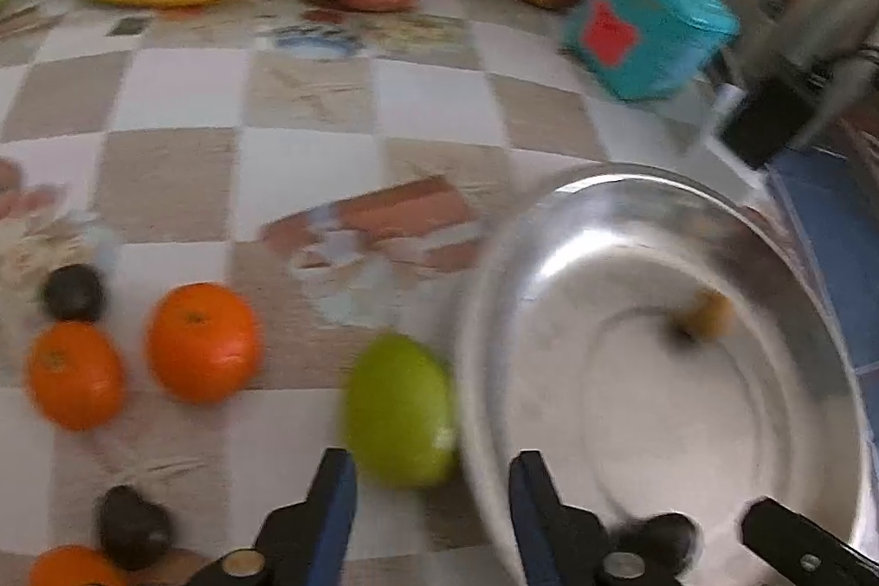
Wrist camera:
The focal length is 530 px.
What's the actual width across the green fruit @ (400, 408) in cm?
3.4 cm
Work out how far the metal plate @ (573, 364) is from the camera's viewpoint. (Unit: cm)
22.0 cm
Please, the length of the green fruit @ (400, 408) in cm?
4.9 cm
